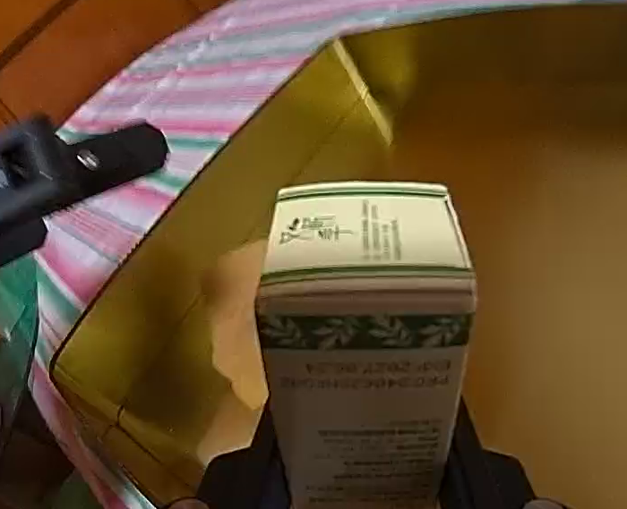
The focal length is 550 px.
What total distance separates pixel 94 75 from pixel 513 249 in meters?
0.830

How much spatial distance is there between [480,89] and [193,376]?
22.9 cm

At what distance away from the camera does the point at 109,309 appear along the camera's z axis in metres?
0.270

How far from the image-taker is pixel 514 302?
20.4cm

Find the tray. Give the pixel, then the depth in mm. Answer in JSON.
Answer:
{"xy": [555, 59], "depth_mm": 262}

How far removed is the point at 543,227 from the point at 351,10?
37.0 cm

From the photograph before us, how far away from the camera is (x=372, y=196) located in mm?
95

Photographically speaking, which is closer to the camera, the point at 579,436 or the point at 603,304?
the point at 579,436

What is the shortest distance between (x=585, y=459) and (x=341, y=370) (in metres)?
0.116

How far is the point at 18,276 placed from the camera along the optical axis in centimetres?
50.0

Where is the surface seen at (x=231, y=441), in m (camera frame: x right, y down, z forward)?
(-0.037, 0.082, 0.230)

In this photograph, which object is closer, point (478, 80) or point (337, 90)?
point (478, 80)

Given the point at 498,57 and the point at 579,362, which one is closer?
the point at 579,362

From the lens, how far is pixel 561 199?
22.4cm

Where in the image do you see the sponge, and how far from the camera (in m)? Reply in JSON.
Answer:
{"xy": [233, 318], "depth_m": 0.283}

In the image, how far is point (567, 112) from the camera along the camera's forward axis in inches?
10.11

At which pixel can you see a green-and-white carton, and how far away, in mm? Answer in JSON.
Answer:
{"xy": [367, 318], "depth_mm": 78}

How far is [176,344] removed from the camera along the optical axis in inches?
11.45

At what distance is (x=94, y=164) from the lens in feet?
0.484

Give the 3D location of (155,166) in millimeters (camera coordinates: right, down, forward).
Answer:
(-52, -29, 175)
